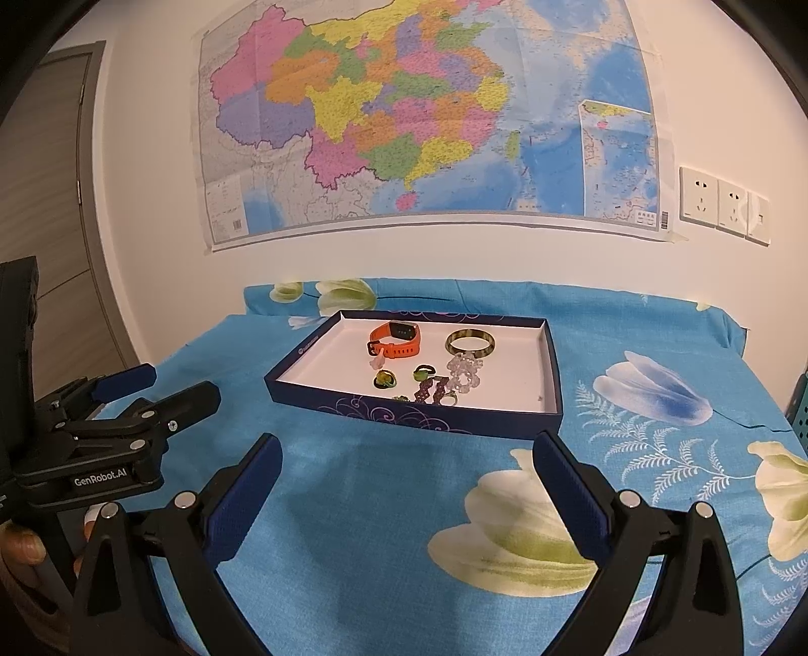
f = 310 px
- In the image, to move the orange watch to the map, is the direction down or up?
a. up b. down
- a. up
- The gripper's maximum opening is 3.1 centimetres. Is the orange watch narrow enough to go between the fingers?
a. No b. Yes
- a. No
